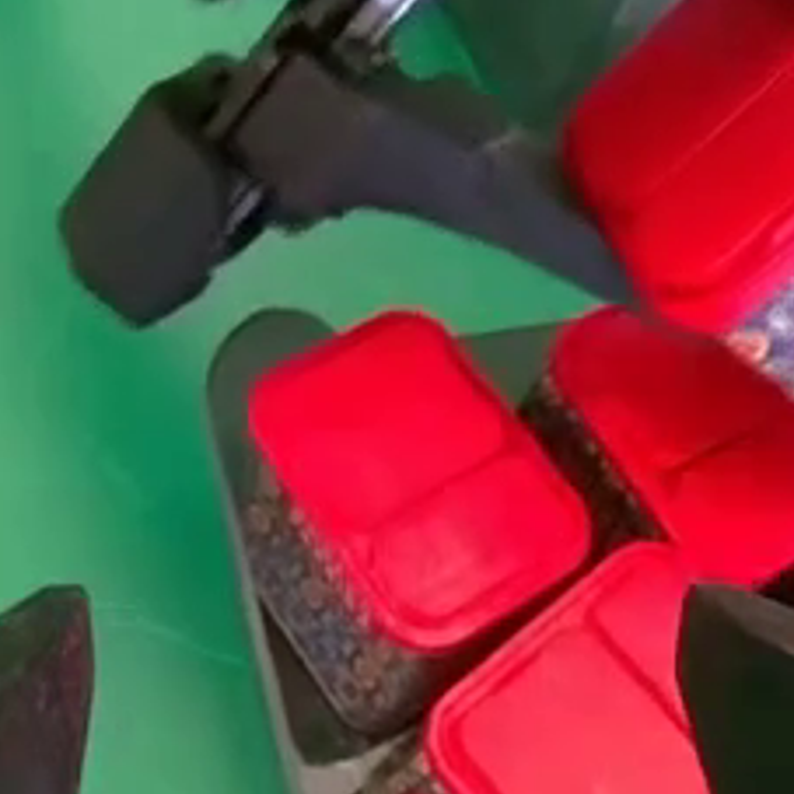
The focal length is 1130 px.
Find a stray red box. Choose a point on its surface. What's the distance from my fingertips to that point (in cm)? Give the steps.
Where the fingertips would meet: at (417, 637), depth ≈ 10.9 cm
Stray red box: at (417, 526), depth ≈ 21.9 cm
Forward = object depth - fingertip depth = 21.9 - 10.9 = 11.0 cm
Right of the fingertips ≈ 1.1 cm
Down from the fingertips ≈ -0.3 cm
Total distance = sqrt(forward^2 + right^2 + down^2) = sqrt(11.0^2 + 1.1^2 + (-0.3)^2) = 11.1 cm
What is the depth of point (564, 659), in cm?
21.4
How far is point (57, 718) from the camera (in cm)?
8.9
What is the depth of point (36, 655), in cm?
8.4
